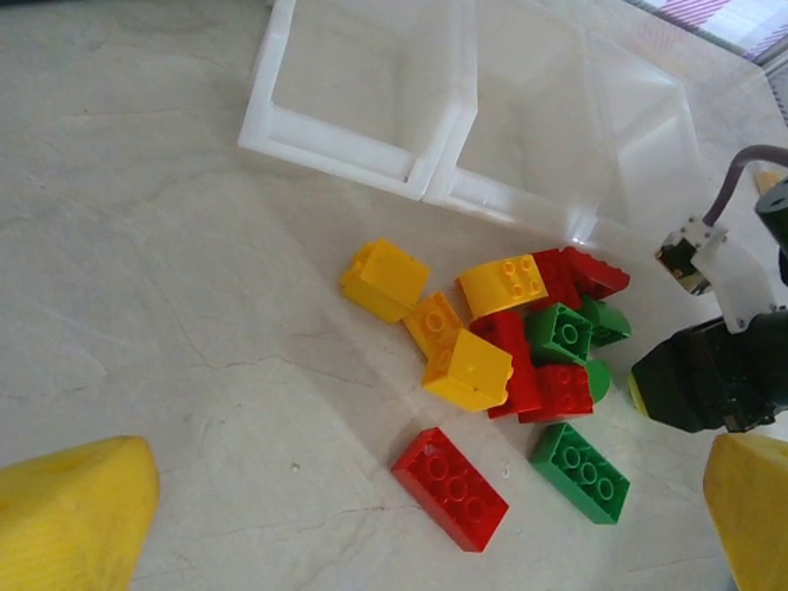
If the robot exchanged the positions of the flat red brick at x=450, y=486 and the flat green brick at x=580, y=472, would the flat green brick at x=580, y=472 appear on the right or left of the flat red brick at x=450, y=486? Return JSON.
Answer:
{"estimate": "left"}
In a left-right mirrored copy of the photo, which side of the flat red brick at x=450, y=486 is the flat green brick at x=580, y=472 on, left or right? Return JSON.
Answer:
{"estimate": "left"}
